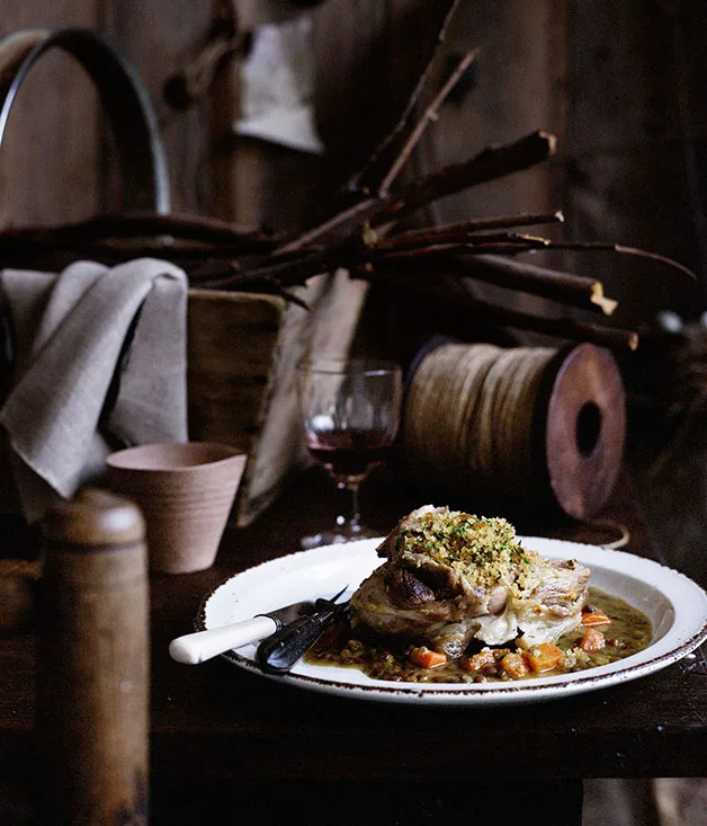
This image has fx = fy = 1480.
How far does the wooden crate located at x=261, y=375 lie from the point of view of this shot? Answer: 113.3 centimetres.
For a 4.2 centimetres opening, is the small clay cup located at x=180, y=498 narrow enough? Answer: Nope.
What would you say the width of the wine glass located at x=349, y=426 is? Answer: 7.4 centimetres.
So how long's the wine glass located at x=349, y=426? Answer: 14.2 centimetres.
